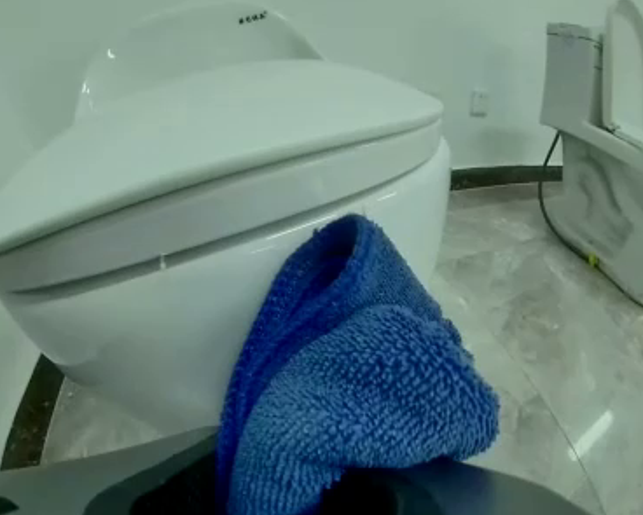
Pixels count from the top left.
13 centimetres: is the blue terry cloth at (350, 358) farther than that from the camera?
Nope
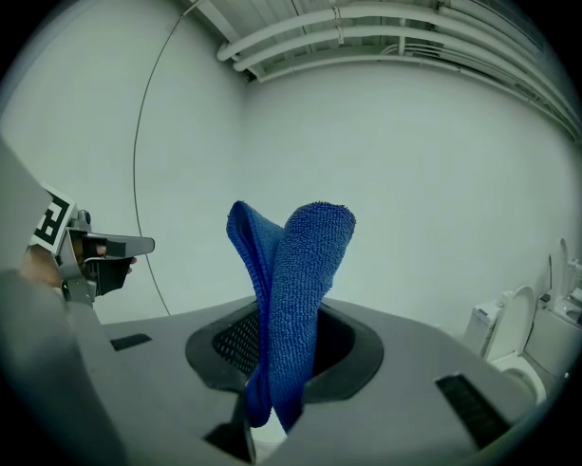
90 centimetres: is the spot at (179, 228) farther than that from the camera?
Nope
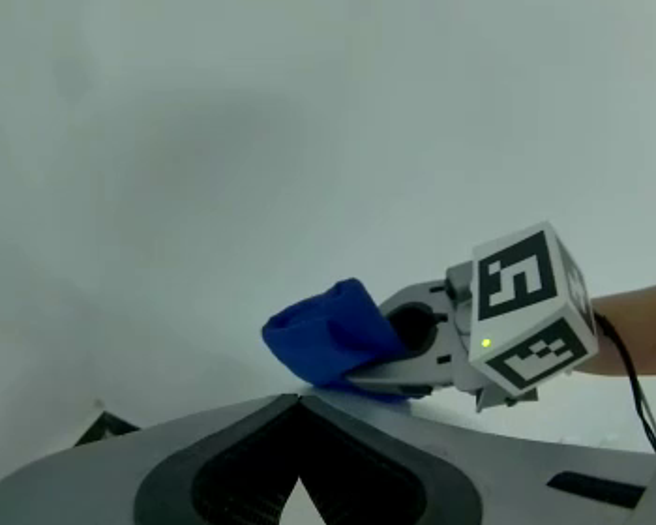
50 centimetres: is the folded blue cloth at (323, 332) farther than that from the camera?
Nope
